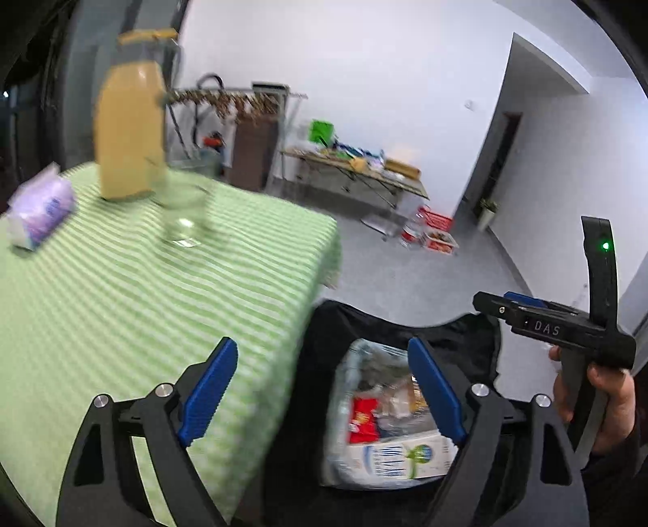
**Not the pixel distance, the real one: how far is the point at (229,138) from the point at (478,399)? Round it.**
Best guess: 280 cm.

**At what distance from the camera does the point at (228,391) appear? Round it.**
Approximately 16 cm.

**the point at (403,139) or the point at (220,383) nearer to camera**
the point at (220,383)

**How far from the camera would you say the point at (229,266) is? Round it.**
Depth: 26 cm.

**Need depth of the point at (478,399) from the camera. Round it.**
The camera is 6 cm from the point at (478,399).

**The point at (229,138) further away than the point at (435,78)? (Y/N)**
Y.

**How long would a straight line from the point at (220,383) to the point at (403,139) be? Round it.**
Looks like 231 cm.

